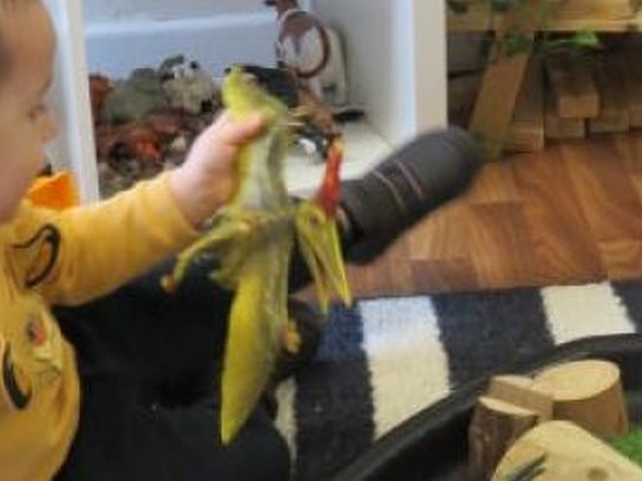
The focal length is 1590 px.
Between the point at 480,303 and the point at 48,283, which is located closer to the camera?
the point at 48,283

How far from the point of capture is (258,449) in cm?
103

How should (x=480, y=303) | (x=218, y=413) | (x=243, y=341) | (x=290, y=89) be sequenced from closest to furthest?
1. (x=243, y=341)
2. (x=218, y=413)
3. (x=480, y=303)
4. (x=290, y=89)

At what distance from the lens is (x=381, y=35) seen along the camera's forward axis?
1500mm

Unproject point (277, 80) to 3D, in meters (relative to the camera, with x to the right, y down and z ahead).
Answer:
(-0.04, -0.16, 1.57)

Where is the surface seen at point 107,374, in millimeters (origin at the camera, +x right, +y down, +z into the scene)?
(-140, 88, 1048)

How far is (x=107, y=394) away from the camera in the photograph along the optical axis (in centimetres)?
102

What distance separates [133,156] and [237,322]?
0.62 meters

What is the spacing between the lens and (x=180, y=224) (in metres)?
0.98

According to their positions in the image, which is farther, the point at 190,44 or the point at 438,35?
the point at 190,44

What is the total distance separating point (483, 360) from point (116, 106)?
51 cm

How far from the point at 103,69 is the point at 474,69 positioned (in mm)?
409

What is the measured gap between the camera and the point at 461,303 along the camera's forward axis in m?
1.30

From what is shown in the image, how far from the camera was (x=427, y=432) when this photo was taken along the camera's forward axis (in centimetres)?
101

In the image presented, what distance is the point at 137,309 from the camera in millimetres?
1114

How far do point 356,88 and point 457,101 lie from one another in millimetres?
133

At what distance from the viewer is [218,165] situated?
93 centimetres

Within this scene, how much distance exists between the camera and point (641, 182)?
152 centimetres

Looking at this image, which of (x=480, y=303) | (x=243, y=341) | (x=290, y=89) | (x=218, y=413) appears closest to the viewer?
(x=243, y=341)

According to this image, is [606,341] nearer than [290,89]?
Yes

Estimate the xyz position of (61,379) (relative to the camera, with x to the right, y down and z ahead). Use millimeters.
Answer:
(-159, 85, 977)

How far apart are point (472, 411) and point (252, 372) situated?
184mm

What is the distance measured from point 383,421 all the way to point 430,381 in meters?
0.06
